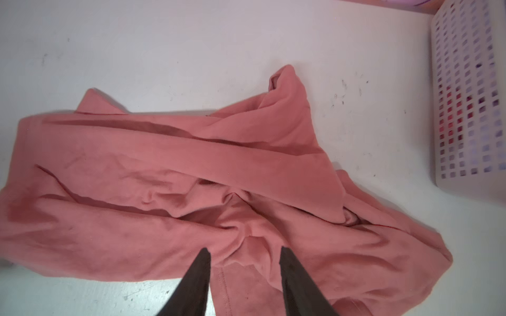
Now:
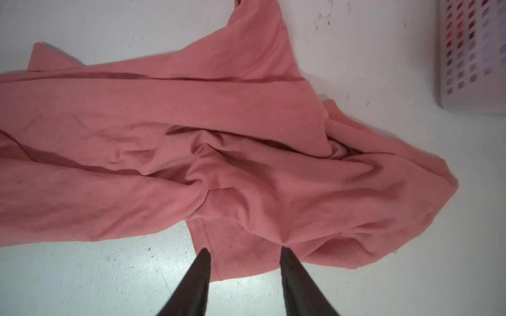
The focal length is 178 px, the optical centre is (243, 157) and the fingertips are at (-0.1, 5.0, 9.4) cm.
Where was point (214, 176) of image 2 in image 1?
[249, 225]
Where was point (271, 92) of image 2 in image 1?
[297, 164]
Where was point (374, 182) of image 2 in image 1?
[381, 252]
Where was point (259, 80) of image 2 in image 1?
[285, 149]
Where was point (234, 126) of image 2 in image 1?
[263, 188]
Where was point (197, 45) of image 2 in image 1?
[238, 117]
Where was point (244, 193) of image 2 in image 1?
[270, 243]
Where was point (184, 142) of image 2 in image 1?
[216, 192]
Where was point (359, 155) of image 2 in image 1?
[368, 225]
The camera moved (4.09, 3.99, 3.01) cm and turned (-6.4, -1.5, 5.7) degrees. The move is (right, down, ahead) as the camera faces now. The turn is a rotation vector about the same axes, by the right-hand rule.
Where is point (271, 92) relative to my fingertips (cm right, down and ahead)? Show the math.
In image 1: (297, 164)
Lens distortion: small, but non-square pixels can throw off triangulation
Depth ≈ 18.4 cm
Right of the camera ≈ 2.8 cm
Down from the camera ≈ -6.3 cm
From the fingertips = (right, down, depth) - fingertips = (2.8, -6.3, 18.4) - (-0.1, 5.0, 9.4) = (2.9, -11.3, 9.0) cm
Would closing now pinch that exact spot? no
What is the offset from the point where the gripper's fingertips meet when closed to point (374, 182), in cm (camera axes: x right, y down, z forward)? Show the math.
In image 1: (381, 252)
Lens distortion: small, but non-square pixels can throw off triangulation
Depth ≈ 18.1 cm
Right of the camera ≈ 13.4 cm
Down from the camera ≈ 2.4 cm
From the fingertips = (right, down, depth) - fingertips = (13.4, 2.4, 18.1) - (-0.1, 5.0, 9.4) = (13.5, -2.6, 8.7) cm
Would closing now pinch that exact spot? no
